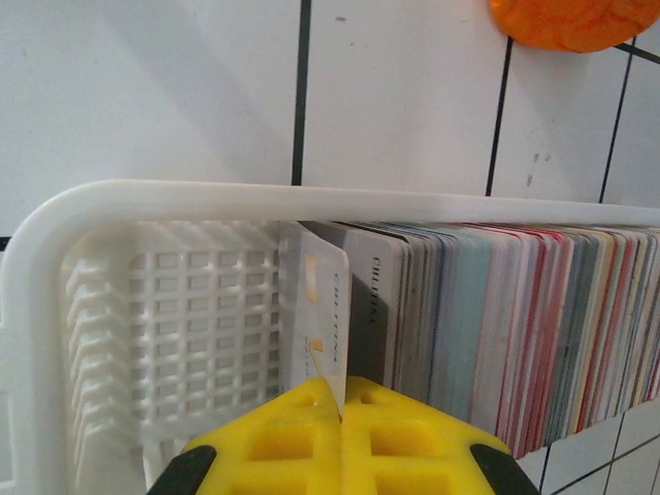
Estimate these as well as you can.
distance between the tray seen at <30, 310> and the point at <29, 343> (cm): 0.7
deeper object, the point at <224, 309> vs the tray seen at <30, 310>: point at <224, 309>
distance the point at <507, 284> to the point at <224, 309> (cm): 9.1
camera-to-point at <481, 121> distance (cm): 17.9
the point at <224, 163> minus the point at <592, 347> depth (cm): -2.9
